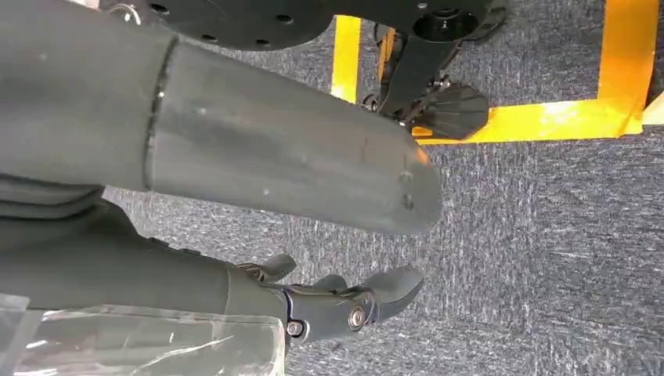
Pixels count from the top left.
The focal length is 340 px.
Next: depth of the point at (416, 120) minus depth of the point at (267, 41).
16.4 in
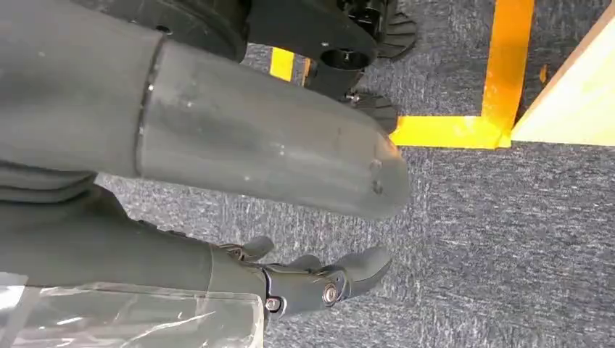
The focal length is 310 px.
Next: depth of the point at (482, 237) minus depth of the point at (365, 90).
-4.1 in
